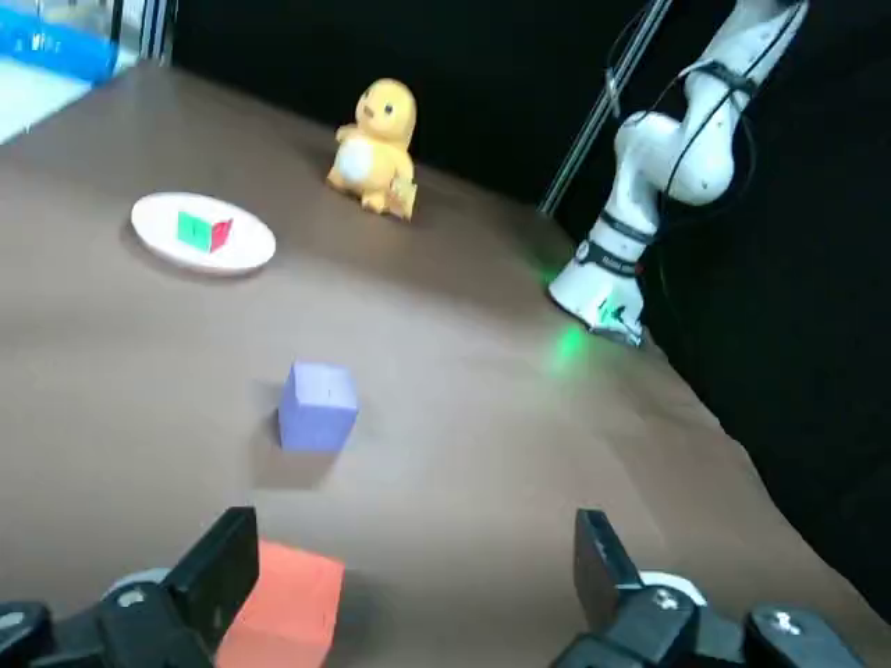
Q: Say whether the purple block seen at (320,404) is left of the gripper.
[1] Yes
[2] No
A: 1
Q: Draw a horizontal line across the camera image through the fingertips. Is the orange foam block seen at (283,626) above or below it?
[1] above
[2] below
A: 2
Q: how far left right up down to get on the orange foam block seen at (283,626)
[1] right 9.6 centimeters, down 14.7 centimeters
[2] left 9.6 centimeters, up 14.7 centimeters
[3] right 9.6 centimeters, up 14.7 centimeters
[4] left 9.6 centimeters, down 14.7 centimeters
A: 4
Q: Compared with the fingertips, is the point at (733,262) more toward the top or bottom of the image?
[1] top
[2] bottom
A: 1
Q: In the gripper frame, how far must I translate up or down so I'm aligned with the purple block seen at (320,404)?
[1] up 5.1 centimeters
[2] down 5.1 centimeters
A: 2
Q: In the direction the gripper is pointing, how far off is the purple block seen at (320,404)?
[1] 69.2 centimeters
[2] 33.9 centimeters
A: 2
